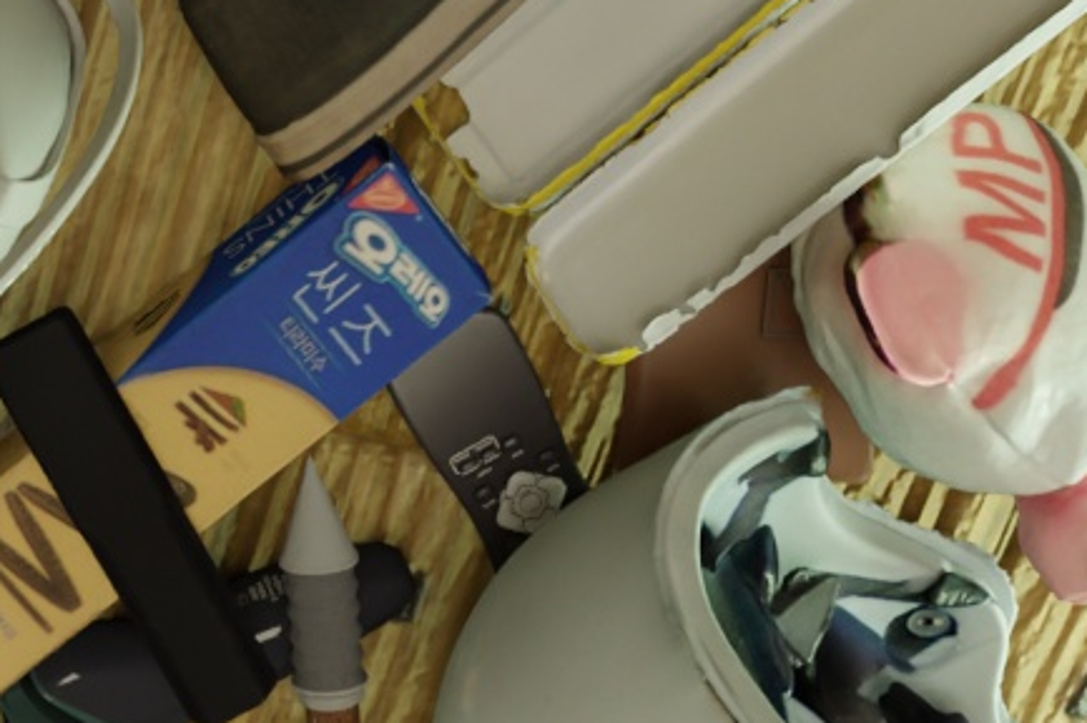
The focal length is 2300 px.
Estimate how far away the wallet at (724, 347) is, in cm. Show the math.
Edge pixels: (607, 461), (872, 461)
Actual span ≈ 8.5 cm
Span in pixels = 872 - 607 = 265 px
Depth = focal length × actual span / span in pixels = 2300 × 8.5 / 265 = 73.8 cm
